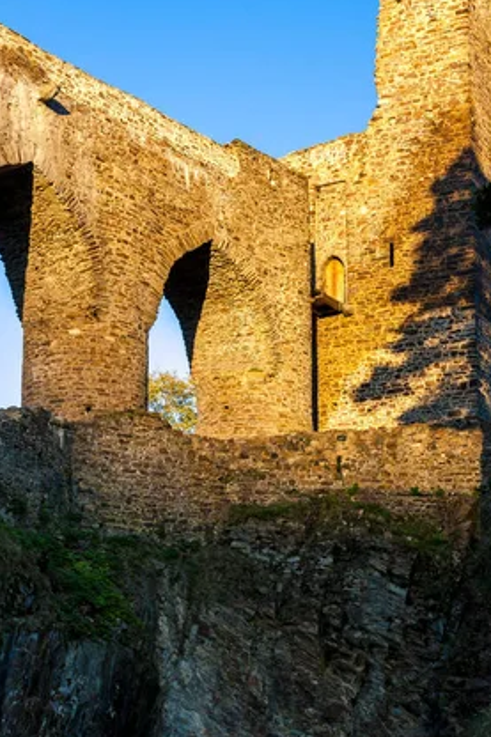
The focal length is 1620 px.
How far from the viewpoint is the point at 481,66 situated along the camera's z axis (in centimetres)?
2888

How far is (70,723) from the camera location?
17.2 m

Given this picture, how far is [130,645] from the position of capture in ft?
60.8

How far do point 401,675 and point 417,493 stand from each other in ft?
9.82

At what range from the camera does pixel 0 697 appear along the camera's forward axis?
16254mm

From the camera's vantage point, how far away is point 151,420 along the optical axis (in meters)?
22.4

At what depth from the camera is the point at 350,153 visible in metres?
29.5

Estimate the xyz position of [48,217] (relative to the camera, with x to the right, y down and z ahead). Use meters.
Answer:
(-2.95, -2.27, 24.34)

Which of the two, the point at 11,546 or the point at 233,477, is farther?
the point at 233,477

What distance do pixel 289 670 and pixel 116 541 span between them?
2755mm

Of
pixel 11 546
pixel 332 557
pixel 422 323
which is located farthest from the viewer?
pixel 422 323

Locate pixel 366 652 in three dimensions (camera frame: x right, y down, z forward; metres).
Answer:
(1.51, 3.56, 20.41)

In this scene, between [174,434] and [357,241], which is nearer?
[174,434]

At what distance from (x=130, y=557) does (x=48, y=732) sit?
3937 millimetres

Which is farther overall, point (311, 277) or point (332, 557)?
point (311, 277)

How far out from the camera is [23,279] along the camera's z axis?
24760mm

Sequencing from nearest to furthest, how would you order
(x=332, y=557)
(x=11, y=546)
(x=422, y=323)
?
(x=11, y=546) → (x=332, y=557) → (x=422, y=323)

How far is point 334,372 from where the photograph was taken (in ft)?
93.9

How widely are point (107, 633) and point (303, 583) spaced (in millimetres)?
3673

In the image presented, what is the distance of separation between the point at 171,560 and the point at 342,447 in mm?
3219

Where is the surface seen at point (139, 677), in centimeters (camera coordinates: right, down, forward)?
(-121, 352, 1858)

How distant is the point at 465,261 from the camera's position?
2710 centimetres

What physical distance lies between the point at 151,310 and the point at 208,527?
4.49m
